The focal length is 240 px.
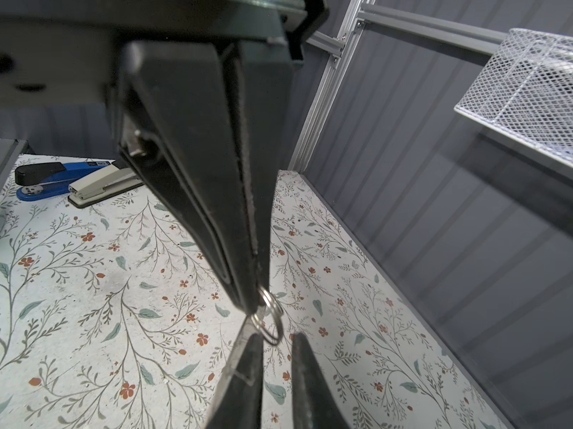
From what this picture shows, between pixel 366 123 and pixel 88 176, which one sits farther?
pixel 366 123

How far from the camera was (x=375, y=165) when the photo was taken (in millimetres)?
651

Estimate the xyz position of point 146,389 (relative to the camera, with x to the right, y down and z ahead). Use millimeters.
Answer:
(-165, 193, 282)

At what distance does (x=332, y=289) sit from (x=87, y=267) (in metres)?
0.428

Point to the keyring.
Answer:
[270,316]

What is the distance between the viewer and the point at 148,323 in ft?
1.096

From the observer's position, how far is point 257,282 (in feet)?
0.279

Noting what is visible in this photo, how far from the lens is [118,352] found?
298 mm

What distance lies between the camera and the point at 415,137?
1.835ft

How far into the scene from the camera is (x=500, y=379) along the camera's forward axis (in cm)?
45.6

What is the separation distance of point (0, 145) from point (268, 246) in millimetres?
723

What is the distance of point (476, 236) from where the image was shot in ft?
1.551

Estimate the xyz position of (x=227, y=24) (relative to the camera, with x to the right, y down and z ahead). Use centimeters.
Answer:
(-1.5, -4.5, 5.9)

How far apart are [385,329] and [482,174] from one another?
1.080ft

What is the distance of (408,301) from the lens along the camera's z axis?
1.848ft

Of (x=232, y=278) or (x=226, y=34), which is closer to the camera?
(x=226, y=34)

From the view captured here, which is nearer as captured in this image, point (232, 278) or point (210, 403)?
point (232, 278)

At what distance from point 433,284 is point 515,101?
1.172ft
